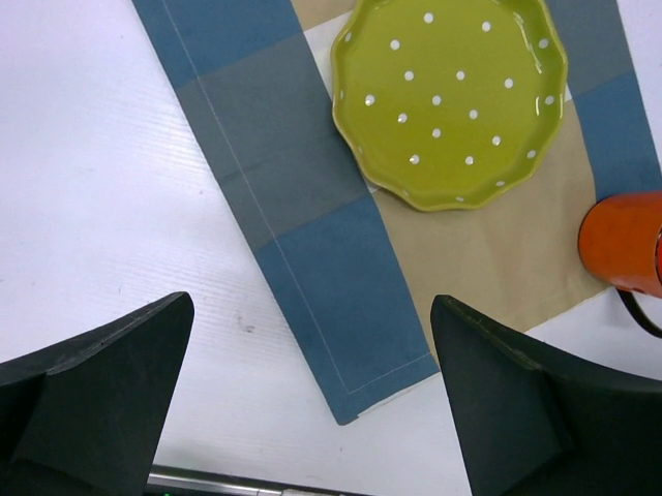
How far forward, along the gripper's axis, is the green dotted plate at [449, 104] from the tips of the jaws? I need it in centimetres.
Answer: It's 22.2 cm.
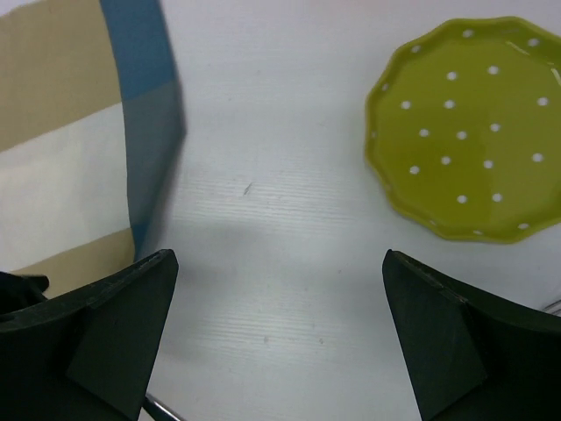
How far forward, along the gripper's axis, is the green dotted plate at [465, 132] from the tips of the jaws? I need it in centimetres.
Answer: It's 17.1 cm.
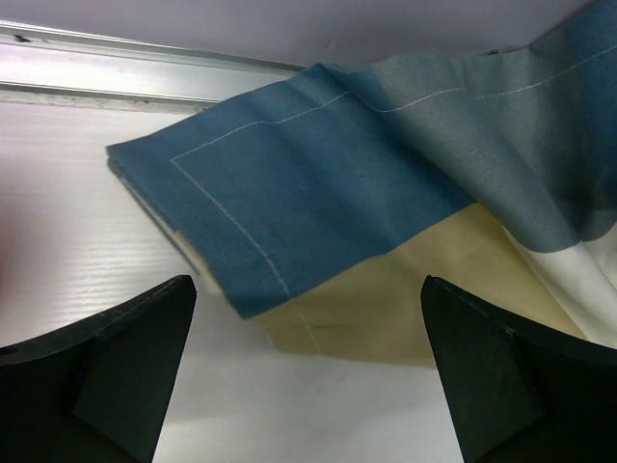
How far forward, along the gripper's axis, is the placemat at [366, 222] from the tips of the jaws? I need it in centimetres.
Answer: It's 6.2 cm.
